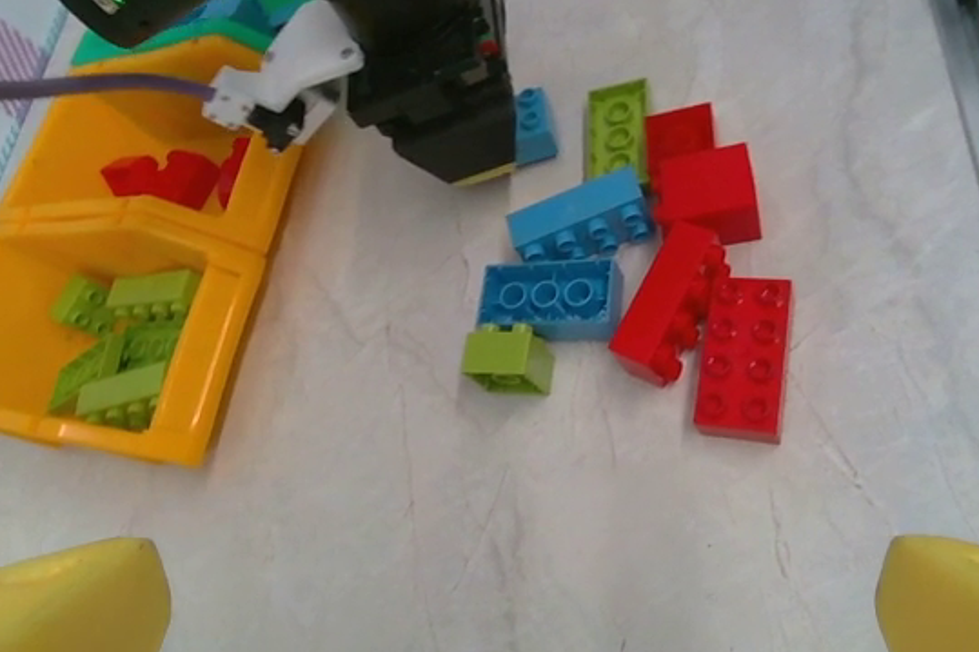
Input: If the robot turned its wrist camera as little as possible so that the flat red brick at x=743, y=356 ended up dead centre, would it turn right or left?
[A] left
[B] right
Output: B
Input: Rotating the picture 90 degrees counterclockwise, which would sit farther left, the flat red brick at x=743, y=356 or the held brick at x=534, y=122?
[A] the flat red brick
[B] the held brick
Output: B
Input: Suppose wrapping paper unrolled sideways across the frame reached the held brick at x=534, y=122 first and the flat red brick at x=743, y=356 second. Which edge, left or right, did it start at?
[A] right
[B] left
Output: B
